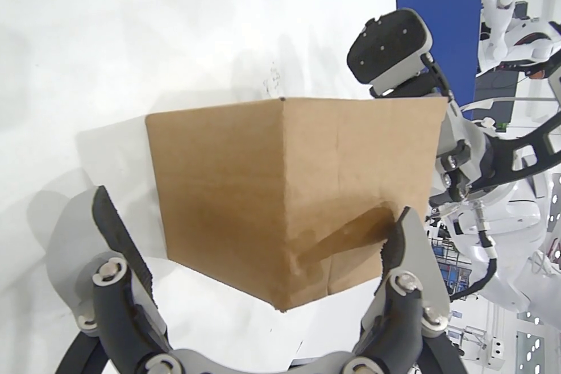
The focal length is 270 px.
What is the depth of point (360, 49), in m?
0.211
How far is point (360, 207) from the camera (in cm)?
11.3
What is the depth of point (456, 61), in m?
0.862
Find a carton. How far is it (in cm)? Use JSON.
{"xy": [292, 187], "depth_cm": 9.2}
